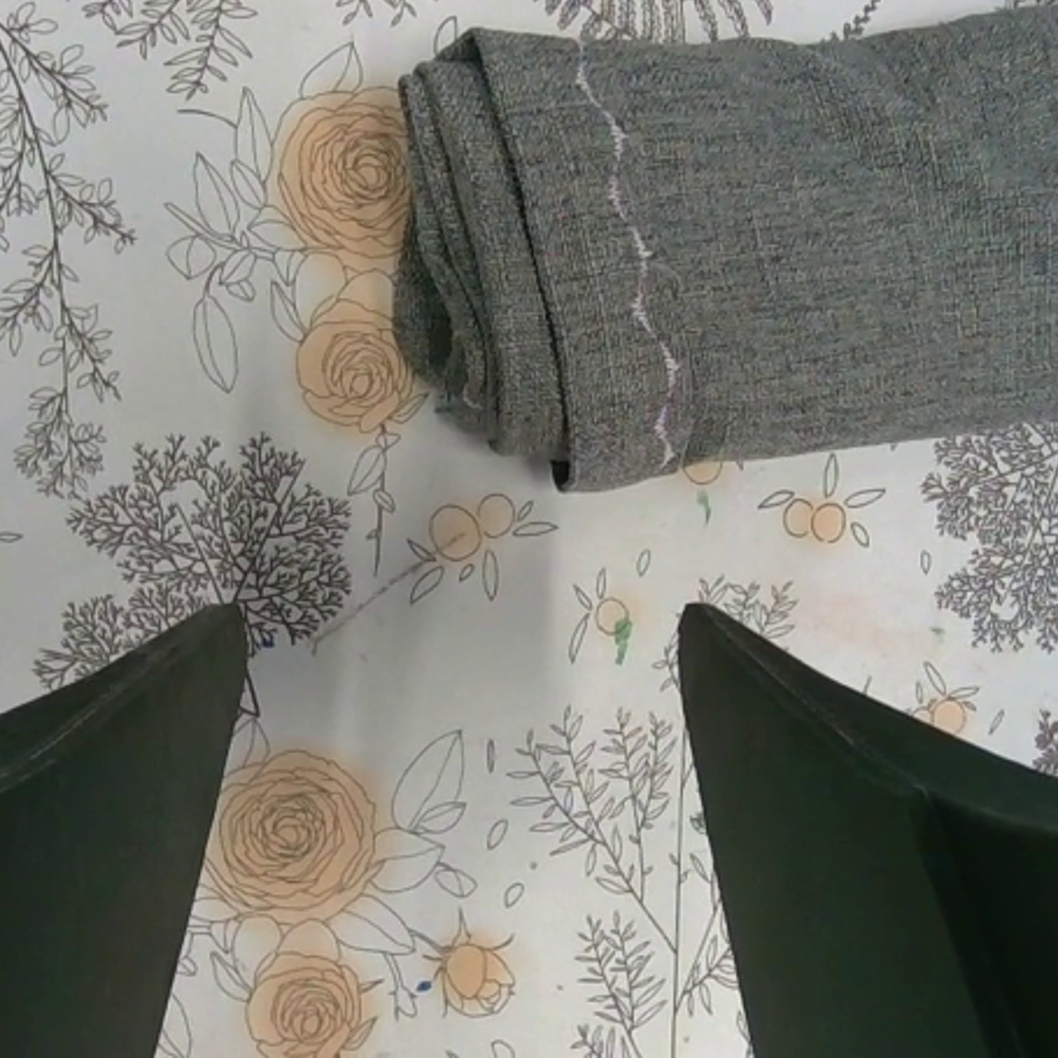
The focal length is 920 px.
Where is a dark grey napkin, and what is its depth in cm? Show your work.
Position in the image: (737, 248)
Endpoints: (795, 44), (826, 446)
Size in the image = sqrt((826 - 795)^2 + (446 - 44)^2) = 403 px
Real size: about 8.6 cm
Distance from the camera = focal length * real size / size in the image = 920 * 8.6 / 403 = 19.6 cm
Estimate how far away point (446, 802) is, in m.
0.210
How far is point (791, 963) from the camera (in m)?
0.098
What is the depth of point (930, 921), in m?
0.068
